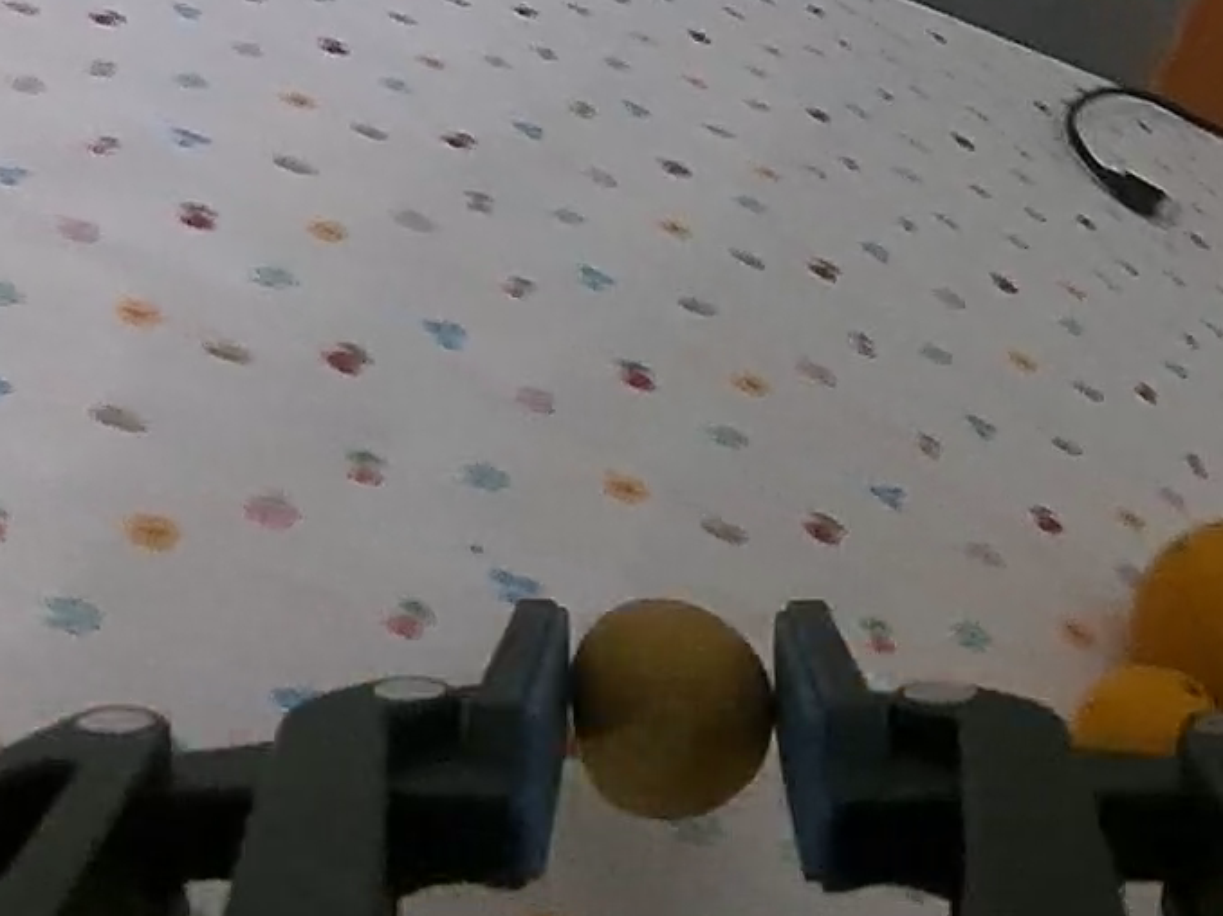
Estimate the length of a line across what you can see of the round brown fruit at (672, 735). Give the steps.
Real size ≈ 2.3 cm
Edges: (672, 601), (672, 821)
Size in the image = 821 − 601 = 220 px
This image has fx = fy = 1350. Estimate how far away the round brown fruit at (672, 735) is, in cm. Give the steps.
Depth = focal length × real size ÷ size in the image = 1350 × 2.3 ÷ 220 = 14.1 cm
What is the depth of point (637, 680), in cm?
13.3
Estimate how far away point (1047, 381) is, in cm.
31.4
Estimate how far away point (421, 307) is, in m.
0.251
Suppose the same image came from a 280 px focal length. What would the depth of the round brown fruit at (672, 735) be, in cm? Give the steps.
Depth = focal length × real size ÷ size in the image = 280 × 2.3 ÷ 220 = 2.9 cm
